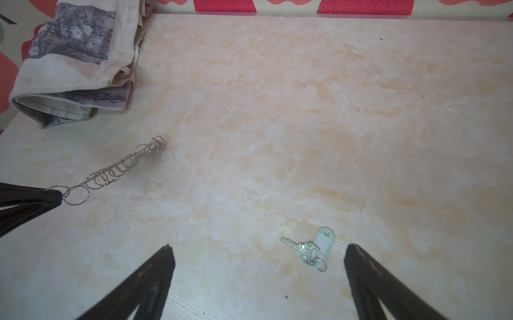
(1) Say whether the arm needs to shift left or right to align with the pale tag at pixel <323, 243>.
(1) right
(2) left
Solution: 1
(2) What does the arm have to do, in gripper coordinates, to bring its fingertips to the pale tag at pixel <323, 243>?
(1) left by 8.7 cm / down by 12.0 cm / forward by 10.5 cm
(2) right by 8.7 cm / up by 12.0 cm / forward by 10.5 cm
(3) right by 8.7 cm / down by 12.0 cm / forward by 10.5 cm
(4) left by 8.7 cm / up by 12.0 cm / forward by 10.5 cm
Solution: 3
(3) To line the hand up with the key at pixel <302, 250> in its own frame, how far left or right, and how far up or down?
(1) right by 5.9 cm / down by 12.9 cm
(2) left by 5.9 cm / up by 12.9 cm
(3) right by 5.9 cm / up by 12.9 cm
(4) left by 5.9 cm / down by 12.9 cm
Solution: 1
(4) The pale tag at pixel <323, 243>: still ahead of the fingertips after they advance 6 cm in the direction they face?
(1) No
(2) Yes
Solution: 2
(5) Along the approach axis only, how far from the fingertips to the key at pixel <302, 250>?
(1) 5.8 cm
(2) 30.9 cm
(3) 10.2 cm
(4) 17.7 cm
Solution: 3
